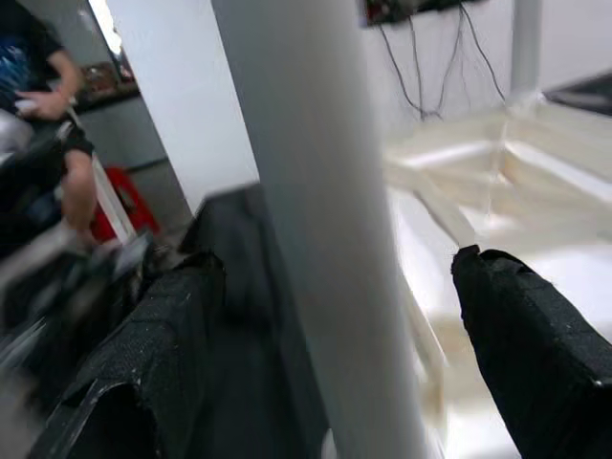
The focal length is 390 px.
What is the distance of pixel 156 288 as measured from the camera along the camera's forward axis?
0.274 feet

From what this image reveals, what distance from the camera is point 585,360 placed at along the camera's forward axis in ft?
0.199

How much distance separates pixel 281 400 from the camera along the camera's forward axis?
9.32 inches

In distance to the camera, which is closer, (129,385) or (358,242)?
(129,385)

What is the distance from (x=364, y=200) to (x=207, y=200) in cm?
52.8

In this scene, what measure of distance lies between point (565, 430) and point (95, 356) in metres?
0.079

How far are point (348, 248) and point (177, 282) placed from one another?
0.039 meters

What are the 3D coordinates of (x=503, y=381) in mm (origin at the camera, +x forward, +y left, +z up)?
(79, -40, -32)

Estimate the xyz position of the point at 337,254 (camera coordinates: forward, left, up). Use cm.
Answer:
(9.2, -0.7, -0.7)

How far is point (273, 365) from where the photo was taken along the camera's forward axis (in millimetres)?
262

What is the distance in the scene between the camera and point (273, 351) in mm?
274

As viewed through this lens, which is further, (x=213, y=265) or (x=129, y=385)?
(x=213, y=265)

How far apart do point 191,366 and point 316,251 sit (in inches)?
1.45

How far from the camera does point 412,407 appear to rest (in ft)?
0.385

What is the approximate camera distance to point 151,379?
62 mm

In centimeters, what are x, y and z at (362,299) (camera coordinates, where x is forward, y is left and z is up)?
(9.7, -1.4, -1.9)

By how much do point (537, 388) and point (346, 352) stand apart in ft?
0.156

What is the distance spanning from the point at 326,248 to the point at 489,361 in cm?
4.4

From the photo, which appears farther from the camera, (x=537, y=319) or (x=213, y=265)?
(x=213, y=265)

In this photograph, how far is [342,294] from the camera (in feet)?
0.316

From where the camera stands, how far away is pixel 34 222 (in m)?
0.159
